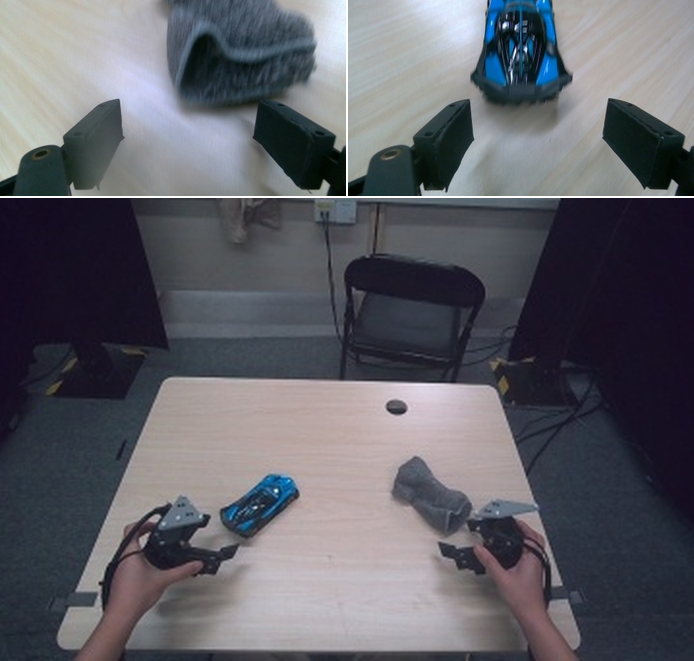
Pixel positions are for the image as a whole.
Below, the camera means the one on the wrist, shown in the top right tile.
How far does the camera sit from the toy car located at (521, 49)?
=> 5.4 inches.
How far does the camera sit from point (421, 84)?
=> 6.3 inches.
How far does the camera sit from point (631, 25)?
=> 8.2 inches.
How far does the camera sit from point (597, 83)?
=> 6.4 inches.
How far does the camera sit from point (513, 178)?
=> 4.8 inches.
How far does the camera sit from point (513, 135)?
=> 5.4 inches.
